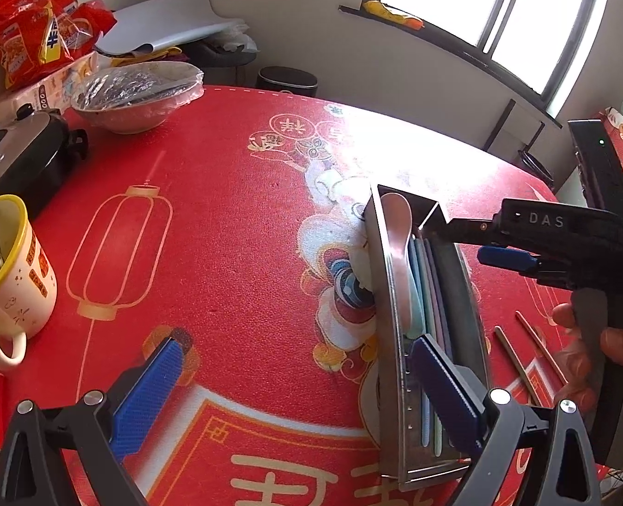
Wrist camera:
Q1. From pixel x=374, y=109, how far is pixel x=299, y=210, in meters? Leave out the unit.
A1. 1.15

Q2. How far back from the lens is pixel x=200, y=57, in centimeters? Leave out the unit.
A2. 68

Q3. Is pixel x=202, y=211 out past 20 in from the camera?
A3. no

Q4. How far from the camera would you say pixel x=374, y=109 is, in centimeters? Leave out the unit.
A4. 120

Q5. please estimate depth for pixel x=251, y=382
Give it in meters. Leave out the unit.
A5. 0.18

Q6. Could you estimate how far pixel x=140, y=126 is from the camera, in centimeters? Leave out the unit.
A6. 30

